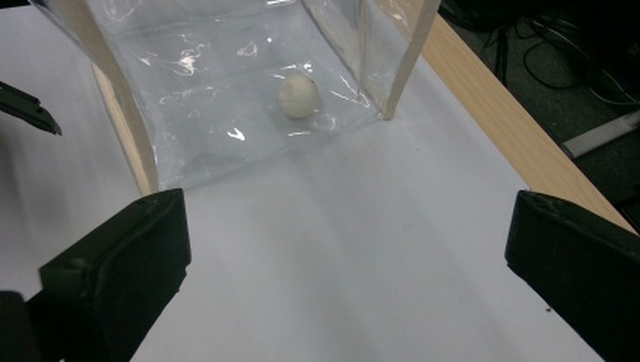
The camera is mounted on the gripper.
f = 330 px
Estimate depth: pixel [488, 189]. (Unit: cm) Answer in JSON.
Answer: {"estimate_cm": 31.7}
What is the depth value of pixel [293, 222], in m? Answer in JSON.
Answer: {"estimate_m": 0.277}
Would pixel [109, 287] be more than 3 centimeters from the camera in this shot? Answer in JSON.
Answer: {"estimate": true}
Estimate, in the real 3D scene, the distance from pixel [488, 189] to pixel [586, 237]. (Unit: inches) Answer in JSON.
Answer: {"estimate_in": 10.7}
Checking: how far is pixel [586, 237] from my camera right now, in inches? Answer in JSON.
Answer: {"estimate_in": 2.6}
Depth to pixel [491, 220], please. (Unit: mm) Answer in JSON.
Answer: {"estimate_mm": 302}
